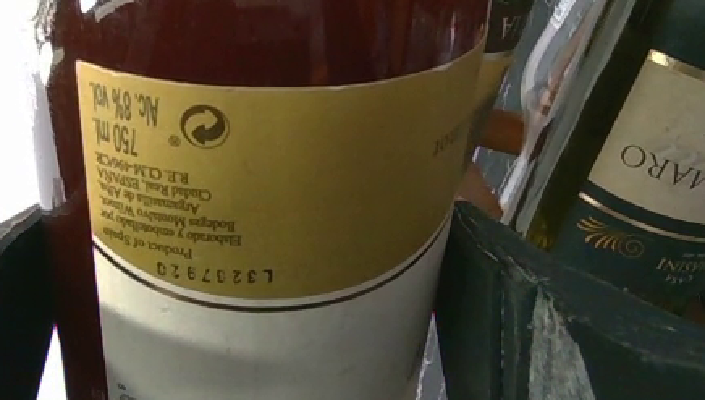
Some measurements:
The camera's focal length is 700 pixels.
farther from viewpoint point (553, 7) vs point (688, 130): Point (553, 7).
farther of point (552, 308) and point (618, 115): Point (618, 115).
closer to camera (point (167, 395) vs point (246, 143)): Point (246, 143).
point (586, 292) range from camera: 10 cm.
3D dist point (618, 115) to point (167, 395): 18 cm.
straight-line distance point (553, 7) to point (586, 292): 46 cm.
